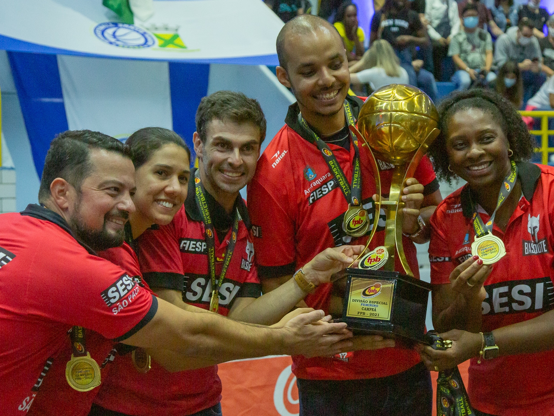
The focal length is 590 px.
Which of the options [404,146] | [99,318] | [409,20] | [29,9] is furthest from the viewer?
[409,20]

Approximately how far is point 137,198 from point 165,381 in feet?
2.69

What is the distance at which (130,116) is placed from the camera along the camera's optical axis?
8.49 metres

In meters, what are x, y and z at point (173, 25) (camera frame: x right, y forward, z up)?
(-1.43, 8.12, 2.51)

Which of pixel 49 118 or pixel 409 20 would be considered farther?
pixel 409 20

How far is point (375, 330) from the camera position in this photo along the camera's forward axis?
2.29 metres

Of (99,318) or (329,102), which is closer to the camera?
(99,318)

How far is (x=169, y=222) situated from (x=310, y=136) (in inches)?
29.5

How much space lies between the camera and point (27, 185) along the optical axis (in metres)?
8.34

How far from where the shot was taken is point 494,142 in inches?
96.7

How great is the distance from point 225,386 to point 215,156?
7.51ft

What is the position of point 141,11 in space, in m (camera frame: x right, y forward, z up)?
(-1.85, 8.05, 2.69)

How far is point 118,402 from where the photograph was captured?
257 centimetres

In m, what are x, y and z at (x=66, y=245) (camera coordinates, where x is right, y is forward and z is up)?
(-0.74, 2.08, -0.13)

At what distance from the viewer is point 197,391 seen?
105 inches

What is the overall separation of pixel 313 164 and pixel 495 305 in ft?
3.28

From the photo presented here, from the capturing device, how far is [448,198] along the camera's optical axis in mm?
2719

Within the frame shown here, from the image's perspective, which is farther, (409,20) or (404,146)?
(409,20)

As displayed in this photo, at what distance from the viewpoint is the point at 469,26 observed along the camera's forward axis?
1043 centimetres

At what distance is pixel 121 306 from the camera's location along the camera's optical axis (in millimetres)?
2103

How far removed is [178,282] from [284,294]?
0.46m

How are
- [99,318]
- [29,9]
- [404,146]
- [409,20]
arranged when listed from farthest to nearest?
[409,20], [29,9], [404,146], [99,318]

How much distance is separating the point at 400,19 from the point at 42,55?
559 cm
